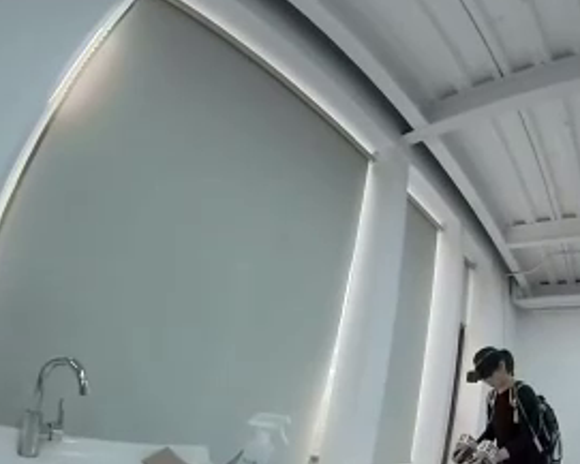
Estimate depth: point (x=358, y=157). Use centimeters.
approximately 207.6 centimeters

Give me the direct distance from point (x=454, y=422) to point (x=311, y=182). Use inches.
approximately 106.2 inches

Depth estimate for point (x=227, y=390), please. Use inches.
approximately 45.1 inches

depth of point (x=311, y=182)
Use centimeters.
approximately 172.1 centimeters

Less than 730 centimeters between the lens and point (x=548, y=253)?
yes

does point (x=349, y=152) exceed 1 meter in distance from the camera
yes

